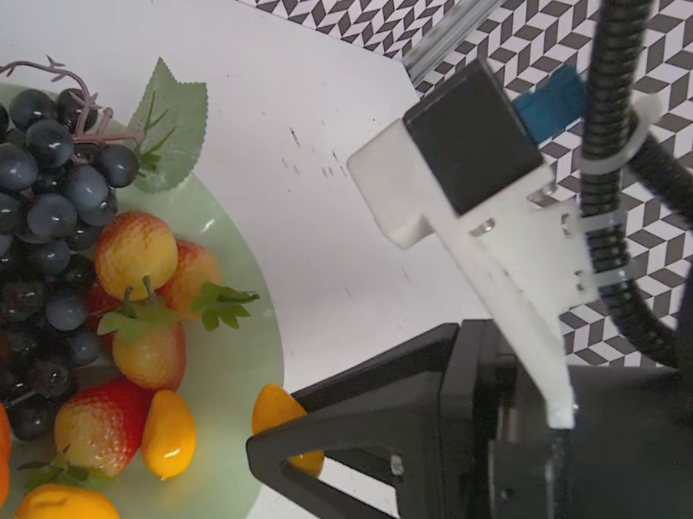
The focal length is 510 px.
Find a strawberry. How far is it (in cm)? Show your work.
Pixel: (101, 421)
Opposite edges: (58, 411), (142, 435)
Apparent size = √((142 − 58)² + (435 − 411)²) = 87 px
Physical size ≈ 3.9 cm
Depth = focal length × physical size / apparent size = 510 × 3.9 / 87 = 22.9 cm
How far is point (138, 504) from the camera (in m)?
0.227
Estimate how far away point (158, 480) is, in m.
0.243
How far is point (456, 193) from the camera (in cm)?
13.9
